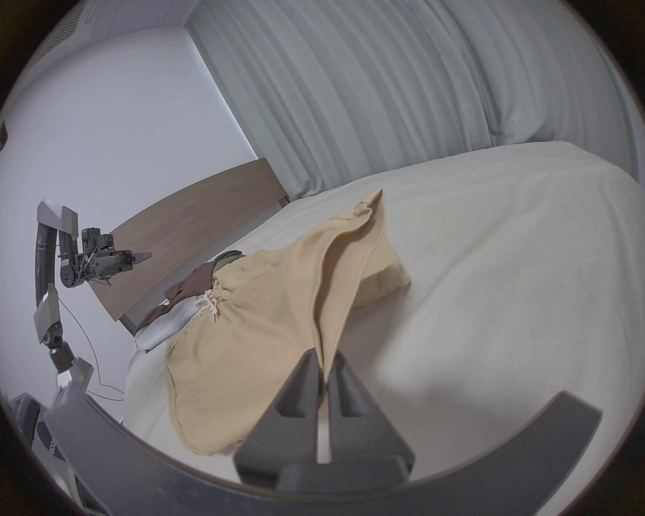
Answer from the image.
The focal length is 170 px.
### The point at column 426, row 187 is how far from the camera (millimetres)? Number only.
433

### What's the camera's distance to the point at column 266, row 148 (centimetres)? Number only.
121.0

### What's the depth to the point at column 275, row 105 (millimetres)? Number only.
995

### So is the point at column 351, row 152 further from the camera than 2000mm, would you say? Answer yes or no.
no

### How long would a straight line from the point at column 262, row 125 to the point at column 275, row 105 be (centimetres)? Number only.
18.6

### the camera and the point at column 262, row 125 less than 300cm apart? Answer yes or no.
yes

